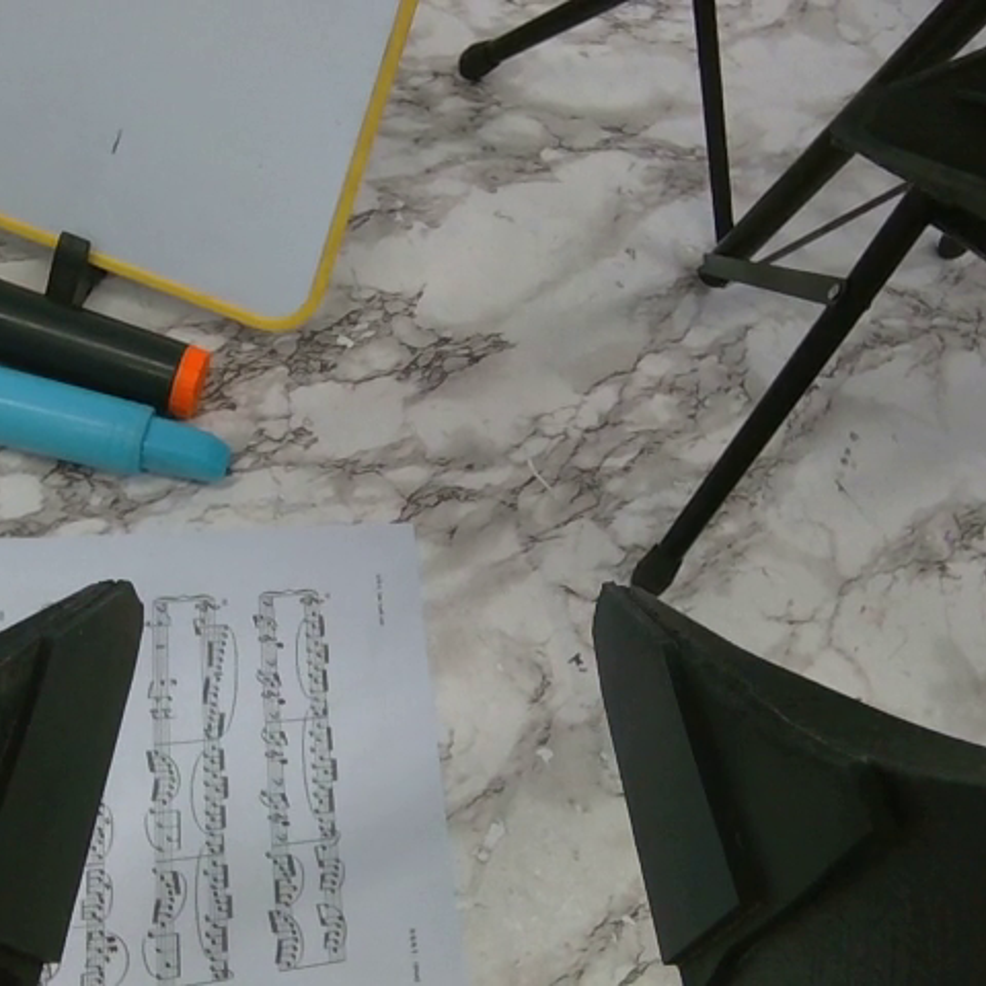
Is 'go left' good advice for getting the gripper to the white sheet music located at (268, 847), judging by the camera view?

Yes

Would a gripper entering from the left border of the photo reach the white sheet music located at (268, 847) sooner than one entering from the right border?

Yes

